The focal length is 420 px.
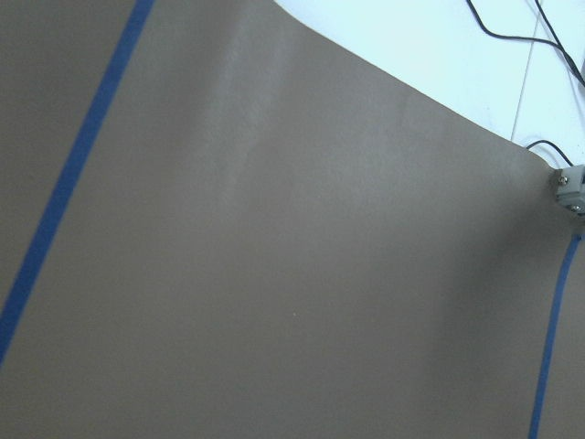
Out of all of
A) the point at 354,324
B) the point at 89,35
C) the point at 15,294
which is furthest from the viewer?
the point at 354,324

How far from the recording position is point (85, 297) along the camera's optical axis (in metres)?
0.25

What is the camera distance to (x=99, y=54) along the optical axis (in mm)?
261

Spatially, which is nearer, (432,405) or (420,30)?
(432,405)

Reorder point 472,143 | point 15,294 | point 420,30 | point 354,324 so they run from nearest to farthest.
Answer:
1. point 15,294
2. point 354,324
3. point 472,143
4. point 420,30

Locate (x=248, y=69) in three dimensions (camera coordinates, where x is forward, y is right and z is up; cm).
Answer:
(29.4, -3.1, 10.5)

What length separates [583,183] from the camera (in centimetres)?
36.3

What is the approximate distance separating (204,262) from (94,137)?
0.10 metres

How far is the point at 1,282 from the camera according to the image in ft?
0.77

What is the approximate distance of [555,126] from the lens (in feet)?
1.79

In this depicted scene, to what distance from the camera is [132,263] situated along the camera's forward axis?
260 mm

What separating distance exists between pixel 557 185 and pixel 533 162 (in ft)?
0.10

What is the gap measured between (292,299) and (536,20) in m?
0.51

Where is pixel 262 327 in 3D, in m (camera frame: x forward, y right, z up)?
(0.284, -0.020, -0.071)

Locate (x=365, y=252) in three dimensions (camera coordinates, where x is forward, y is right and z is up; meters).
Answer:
(0.315, 0.054, -0.023)

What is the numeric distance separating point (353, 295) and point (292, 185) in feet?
0.30

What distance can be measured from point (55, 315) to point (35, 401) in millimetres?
48

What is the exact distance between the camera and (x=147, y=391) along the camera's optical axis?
0.841 ft

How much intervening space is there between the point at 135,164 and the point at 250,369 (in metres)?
0.15

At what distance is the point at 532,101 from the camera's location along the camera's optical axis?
0.54 meters

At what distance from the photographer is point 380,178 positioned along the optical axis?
325mm

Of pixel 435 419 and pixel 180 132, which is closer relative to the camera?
pixel 180 132

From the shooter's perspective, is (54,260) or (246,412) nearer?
(54,260)
